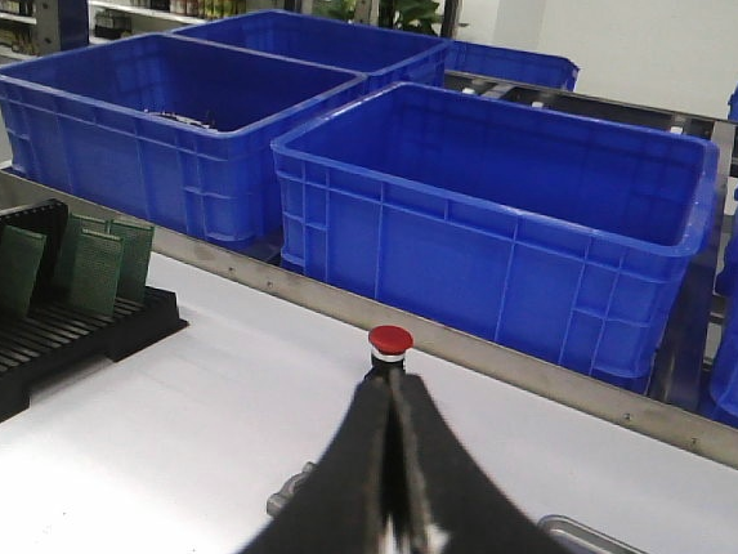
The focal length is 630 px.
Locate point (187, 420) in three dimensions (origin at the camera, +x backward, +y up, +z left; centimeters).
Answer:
(-53.2, -11.8, 14.9)

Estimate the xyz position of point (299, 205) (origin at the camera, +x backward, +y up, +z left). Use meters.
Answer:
(-0.688, 0.078, 0.076)

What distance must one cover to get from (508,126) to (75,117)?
0.557 m

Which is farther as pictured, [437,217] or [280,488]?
[437,217]

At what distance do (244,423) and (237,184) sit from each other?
0.306 m

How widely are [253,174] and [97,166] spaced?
0.754ft

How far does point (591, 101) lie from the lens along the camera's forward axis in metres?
1.404

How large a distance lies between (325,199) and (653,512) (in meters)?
0.410

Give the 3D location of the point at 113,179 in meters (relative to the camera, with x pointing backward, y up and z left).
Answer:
(-0.823, 0.126, 0.328)

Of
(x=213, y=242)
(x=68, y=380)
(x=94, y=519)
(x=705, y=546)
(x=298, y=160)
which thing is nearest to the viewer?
(x=94, y=519)

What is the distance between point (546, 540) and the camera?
0.068 meters

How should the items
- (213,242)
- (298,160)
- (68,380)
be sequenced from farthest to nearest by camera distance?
(213,242) → (298,160) → (68,380)

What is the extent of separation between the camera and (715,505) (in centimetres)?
51.3

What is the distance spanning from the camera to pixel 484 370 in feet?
2.127

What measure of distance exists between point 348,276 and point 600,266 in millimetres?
272

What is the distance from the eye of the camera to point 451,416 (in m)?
0.578

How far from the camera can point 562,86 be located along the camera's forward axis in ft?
6.813

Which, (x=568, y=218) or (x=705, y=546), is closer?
(x=705, y=546)

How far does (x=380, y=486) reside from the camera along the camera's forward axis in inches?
3.20

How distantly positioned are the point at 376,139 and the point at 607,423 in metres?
0.478

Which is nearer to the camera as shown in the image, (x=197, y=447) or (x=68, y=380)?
(x=197, y=447)

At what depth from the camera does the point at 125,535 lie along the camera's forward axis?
42.5 cm

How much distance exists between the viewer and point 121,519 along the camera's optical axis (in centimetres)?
43.5
